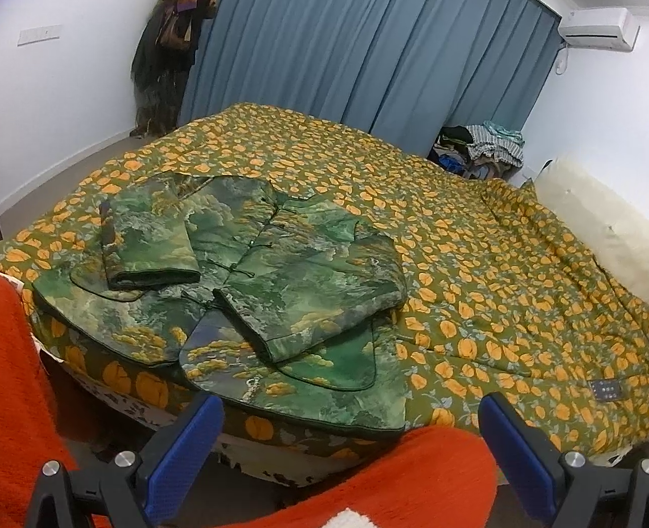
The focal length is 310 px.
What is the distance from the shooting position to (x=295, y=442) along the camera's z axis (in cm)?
33.0

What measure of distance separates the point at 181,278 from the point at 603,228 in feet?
5.347

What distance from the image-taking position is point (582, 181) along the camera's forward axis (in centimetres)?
124.1

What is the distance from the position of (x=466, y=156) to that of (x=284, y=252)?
2.384 metres

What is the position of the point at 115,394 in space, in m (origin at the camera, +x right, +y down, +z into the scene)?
(-0.306, 0.173, 0.340)

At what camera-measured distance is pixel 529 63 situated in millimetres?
1910

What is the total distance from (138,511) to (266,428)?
1.027ft

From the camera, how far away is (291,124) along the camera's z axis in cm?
154.0

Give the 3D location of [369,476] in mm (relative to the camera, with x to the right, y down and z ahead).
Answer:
(44, 220, 265)

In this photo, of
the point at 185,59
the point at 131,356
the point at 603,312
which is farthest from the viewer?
the point at 185,59

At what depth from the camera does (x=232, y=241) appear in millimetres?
545

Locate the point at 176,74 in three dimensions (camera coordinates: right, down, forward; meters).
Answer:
(-1.205, -1.556, 1.943)

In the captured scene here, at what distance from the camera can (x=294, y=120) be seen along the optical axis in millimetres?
1610

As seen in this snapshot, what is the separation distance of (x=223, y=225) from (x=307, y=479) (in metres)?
0.487

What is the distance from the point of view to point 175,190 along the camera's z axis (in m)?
0.578

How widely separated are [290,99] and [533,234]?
6.901 feet

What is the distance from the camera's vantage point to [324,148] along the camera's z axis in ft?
4.381

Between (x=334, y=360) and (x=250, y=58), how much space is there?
2673mm

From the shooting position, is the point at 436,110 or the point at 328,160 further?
the point at 436,110

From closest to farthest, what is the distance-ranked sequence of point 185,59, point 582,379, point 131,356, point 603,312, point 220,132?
1. point 131,356
2. point 582,379
3. point 603,312
4. point 220,132
5. point 185,59

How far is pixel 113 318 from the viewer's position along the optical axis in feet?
1.037
